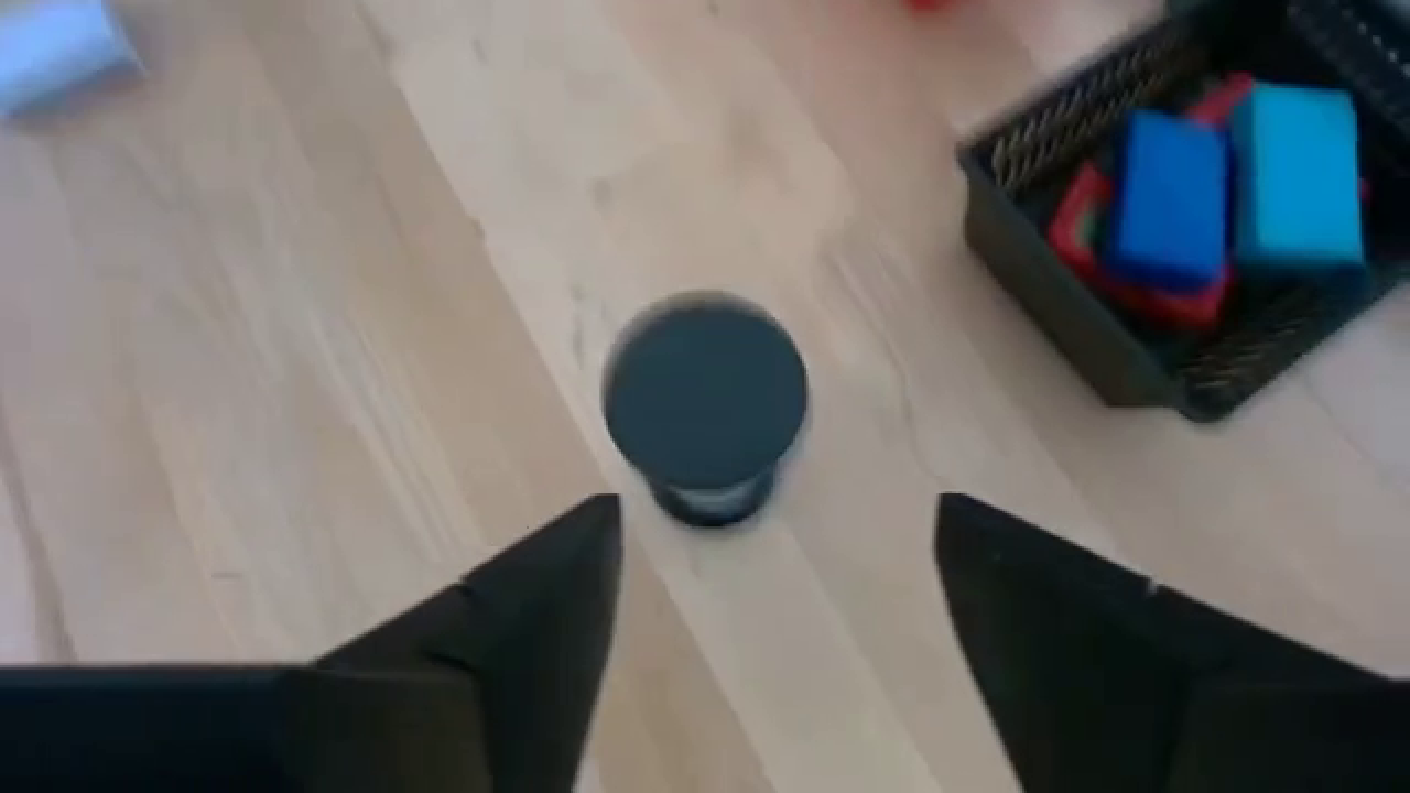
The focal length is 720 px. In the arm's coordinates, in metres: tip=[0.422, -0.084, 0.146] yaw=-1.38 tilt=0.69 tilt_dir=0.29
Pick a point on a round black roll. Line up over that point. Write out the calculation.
Round black roll: pixel (708, 375)
Where the gripper would land: (772, 587)
Error right in the picture ≈ -0.015 m
Error up in the picture ≈ 0.039 m
Picture right, in the arm's axes = (cos(yaw), sin(yaw)) = (cos(-1.38), sin(-1.38)) = (0.190, -0.982)
Picture up, in the arm's axes = (-sin(yaw), cos(yaw)) = (0.982, 0.190)
Move = error right × picture right + error up × picture up = -0.015 × (0.190, -0.982) + 0.039 × (0.982, 0.190) = (0.035, 0.022) m
Goal = tip + move = (0.422, -0.084) + (0.035, 0.022) = (0.457, -0.062) m
Length of the move = √(0.035² + 0.022²) = 0.041 m
Lined up already (within 0.02 m)? 0.041 ≥ 0.02, so no
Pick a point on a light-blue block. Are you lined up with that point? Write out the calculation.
Light-blue block: pixel (1294, 122)
Where the gripper would land: (772, 587)
Error right in the picture ≈ 0.181 m
Error up in the picture ≈ 0.151 m
Picture right, in the arm's axes = (cos(yaw), sin(yaw)) = (cos(-1.38), sin(-1.38)) = (0.190, -0.982)
Picture up, in the arm's axes = (-sin(yaw), cos(yaw)) = (0.982, 0.190)
Move = error right × picture right + error up × picture up = 0.181 × (0.190, -0.982) + 0.151 × (0.982, 0.190) = (0.183, -0.149) m
Goal = tip + move = (0.422, -0.084) + (0.183, -0.149) = (0.605, -0.233) m
Length of the move = √(0.183² + (-0.149)²) = 0.236 m
Lined up (within 0.02 m)? 0.236 ≥ 0.02, so no
